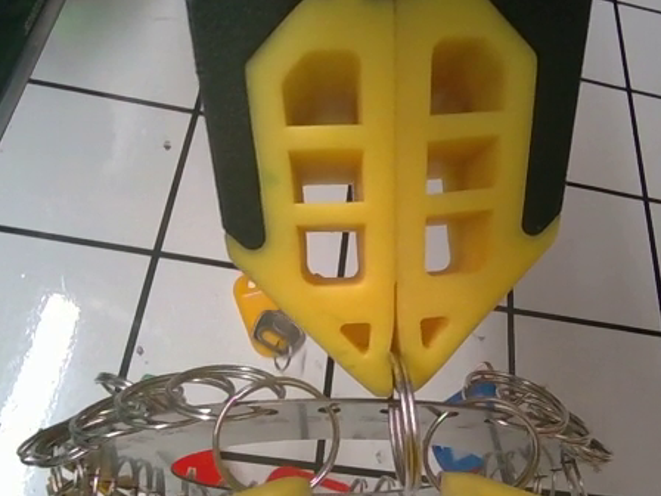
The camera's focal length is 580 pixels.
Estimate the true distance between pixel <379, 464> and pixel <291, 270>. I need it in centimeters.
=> I'd say 21.5 centimeters.
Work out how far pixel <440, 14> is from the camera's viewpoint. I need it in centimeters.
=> That's 7.7 centimeters.
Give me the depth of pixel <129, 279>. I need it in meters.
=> I'd say 0.308 meters.
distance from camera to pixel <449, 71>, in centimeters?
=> Pixel <449, 71> sits about 8.9 centimeters away.
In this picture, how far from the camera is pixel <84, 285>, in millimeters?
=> 303 millimeters or so.
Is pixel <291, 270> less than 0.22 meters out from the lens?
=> Yes.
